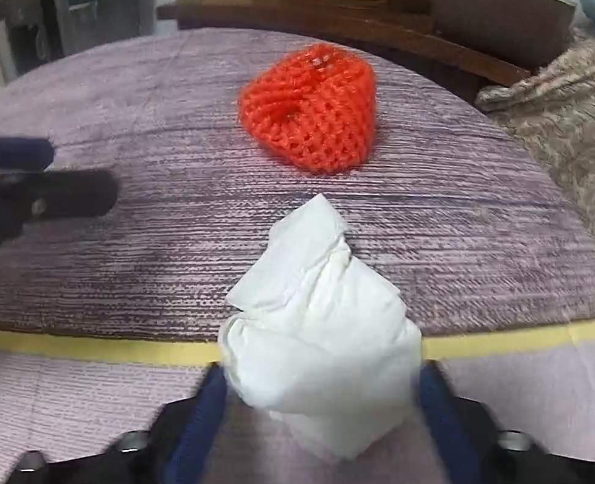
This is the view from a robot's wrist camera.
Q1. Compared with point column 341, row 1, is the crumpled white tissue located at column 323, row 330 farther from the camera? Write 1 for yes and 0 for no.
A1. 0

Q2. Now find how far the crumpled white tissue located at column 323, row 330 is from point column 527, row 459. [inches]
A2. 3.0 in.

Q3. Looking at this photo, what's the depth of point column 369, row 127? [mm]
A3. 206 mm.

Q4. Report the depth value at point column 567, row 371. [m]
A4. 0.126 m.

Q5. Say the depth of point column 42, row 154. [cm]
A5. 17.2 cm.

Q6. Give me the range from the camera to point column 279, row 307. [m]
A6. 0.127 m.

